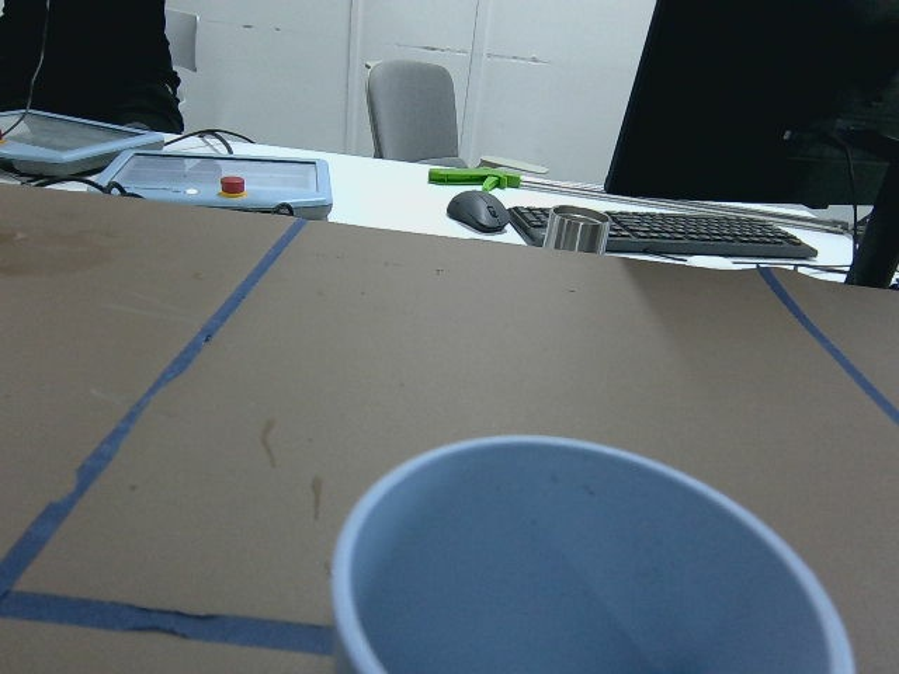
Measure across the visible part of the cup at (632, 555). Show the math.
Real span ≈ 8.3 cm
Endpoints: (335, 555), (795, 555)
Apparent span = 795 - 335 = 460 px
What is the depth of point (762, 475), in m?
0.311
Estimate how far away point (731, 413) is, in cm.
35.9
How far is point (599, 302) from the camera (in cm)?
47.3
